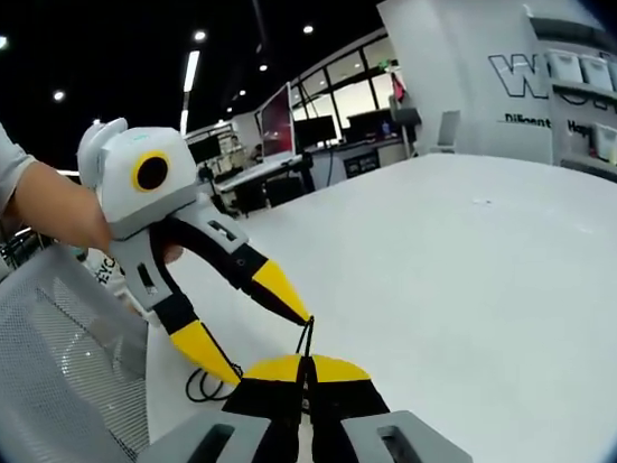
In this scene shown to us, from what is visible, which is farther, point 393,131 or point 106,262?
point 393,131

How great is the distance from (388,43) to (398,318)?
3.39m

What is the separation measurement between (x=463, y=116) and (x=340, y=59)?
7.609 feet

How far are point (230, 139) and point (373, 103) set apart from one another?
2.65 metres

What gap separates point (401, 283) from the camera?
9.18 inches

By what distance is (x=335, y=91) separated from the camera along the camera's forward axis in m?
3.37

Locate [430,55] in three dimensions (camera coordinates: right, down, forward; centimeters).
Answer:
(115.2, -166.4, 155.8)

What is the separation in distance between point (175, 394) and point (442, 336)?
240mm

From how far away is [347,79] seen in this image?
3.06 meters

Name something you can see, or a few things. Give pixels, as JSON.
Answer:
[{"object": "rubber ring", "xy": [306, 339]}]

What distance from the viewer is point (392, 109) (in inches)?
80.94

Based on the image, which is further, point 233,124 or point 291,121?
point 233,124

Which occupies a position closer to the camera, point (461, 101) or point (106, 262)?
point (106, 262)

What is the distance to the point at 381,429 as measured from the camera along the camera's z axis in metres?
0.04

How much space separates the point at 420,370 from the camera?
0.447 feet

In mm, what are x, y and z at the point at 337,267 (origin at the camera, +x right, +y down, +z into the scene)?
(36, 45, 293)

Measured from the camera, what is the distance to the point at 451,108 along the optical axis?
163.5 cm

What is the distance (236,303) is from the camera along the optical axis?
272mm
